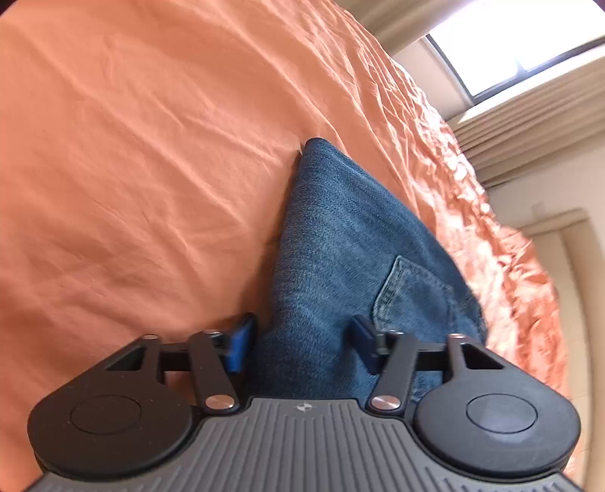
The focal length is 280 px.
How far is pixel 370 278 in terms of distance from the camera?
0.176 metres

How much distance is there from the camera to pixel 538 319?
0.762 meters

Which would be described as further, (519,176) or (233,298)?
(519,176)

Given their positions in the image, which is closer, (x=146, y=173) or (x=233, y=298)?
(x=146, y=173)

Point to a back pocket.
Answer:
(412, 295)

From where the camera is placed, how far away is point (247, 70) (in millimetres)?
185

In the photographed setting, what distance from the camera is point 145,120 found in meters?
0.125

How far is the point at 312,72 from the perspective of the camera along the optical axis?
0.872 feet

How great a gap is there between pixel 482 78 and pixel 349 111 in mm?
1772

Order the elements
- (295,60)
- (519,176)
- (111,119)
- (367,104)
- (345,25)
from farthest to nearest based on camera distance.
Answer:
(519,176), (345,25), (367,104), (295,60), (111,119)

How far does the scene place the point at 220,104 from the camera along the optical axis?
0.546ft

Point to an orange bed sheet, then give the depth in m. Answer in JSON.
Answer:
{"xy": [132, 151], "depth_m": 0.118}

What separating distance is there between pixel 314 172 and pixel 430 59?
1.610 meters

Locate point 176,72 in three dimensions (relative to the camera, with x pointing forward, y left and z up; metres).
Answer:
(0.143, 0.085, 0.118)

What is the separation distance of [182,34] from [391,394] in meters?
0.240

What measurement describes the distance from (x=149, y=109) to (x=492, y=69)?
6.541 ft

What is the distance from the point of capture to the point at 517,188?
1.584m

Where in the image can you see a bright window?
(511, 38)

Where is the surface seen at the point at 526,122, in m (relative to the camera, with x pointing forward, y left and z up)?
(1.221, -1.388, 0.819)

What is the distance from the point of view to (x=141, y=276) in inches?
4.53
